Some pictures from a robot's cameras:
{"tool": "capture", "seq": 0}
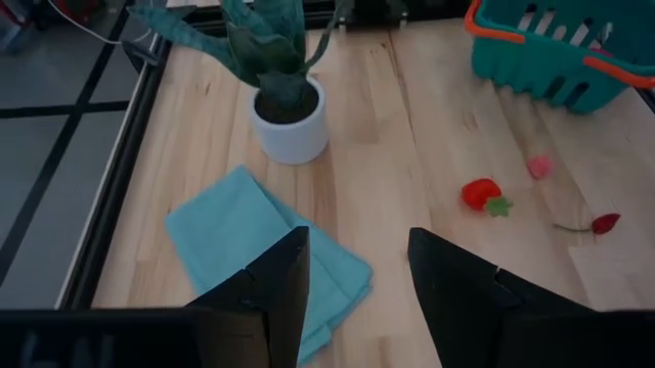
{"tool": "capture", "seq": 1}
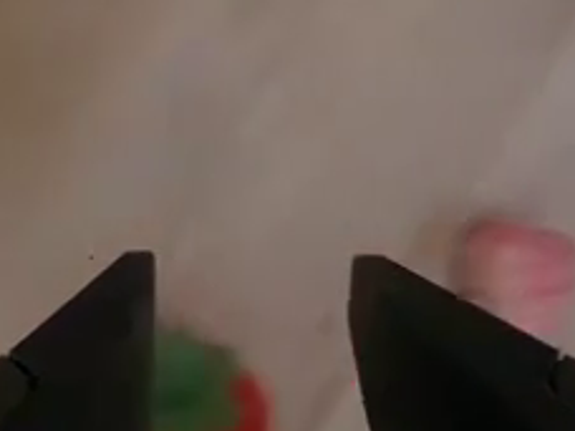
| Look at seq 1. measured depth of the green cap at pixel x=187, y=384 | 16.5 cm |
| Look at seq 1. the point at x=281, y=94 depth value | 16.8 cm |
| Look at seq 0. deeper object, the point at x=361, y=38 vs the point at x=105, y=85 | the point at x=105, y=85 |
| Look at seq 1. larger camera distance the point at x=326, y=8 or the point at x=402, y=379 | the point at x=326, y=8 |
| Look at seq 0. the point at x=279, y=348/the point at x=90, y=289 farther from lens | the point at x=90, y=289 |
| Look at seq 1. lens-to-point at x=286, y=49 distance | 16.5 cm |
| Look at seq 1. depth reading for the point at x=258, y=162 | 17.1 cm |
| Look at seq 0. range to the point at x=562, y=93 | 44.5 cm |
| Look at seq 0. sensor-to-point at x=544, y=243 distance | 36.8 cm |
